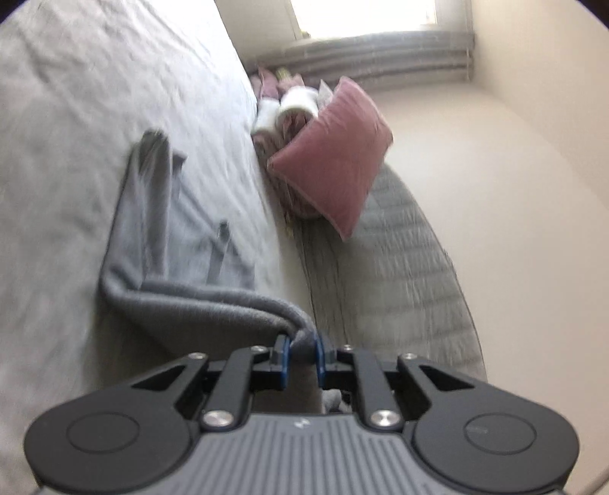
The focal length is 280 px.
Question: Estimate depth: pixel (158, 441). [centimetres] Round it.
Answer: The depth is 5 centimetres.

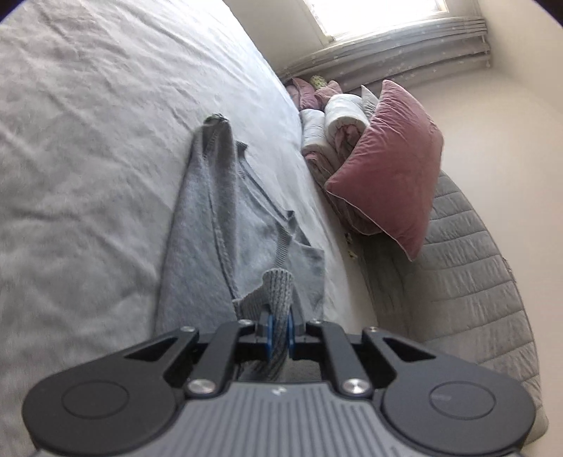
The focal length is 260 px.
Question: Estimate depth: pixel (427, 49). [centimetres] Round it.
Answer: The depth is 160 centimetres.

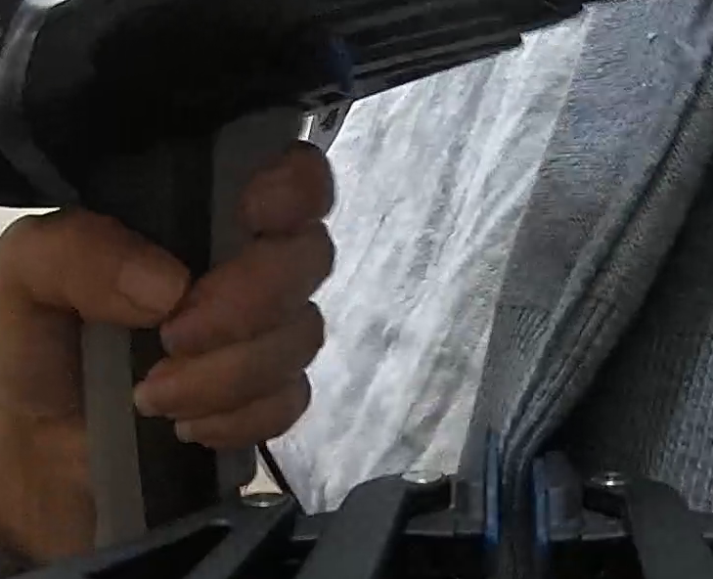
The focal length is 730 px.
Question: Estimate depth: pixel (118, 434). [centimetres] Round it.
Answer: The depth is 18 centimetres.

